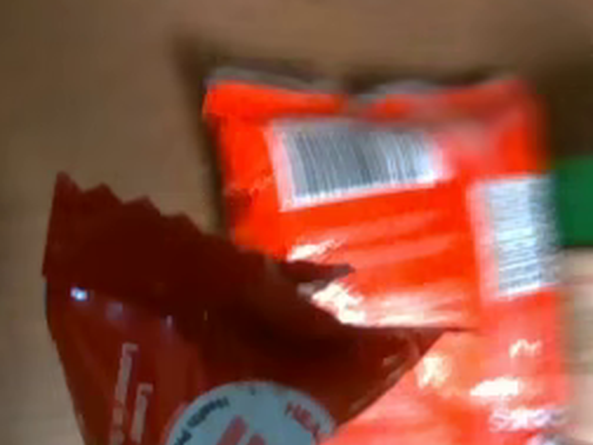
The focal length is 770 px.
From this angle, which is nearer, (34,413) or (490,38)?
(34,413)

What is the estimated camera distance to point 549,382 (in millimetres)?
226

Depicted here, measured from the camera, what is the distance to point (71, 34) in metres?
0.187

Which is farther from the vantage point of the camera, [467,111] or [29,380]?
[467,111]

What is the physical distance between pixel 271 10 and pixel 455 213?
0.075 m

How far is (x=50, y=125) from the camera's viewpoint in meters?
0.184

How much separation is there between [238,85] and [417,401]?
0.094 m

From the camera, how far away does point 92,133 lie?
0.621ft

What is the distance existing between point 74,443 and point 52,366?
2.1 cm

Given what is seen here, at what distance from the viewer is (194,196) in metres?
0.204

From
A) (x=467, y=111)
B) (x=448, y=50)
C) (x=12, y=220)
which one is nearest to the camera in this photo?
(x=12, y=220)

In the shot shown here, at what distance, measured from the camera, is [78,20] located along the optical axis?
188mm

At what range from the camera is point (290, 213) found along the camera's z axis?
0.599 feet

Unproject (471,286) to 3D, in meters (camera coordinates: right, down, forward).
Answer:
(0.043, 0.017, 0.203)

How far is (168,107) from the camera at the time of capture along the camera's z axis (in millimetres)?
201

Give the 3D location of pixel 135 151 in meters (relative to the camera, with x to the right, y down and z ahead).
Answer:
(-0.042, -0.018, 0.196)

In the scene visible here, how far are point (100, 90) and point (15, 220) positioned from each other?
3.9cm

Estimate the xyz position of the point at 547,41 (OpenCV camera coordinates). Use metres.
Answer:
(0.080, -0.059, 0.275)

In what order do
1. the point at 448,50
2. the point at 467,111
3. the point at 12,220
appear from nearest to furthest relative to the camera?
the point at 12,220, the point at 467,111, the point at 448,50

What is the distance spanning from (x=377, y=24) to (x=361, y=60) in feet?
0.039

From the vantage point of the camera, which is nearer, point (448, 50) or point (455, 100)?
point (455, 100)

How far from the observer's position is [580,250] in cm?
22.7

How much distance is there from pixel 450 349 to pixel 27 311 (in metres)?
0.109
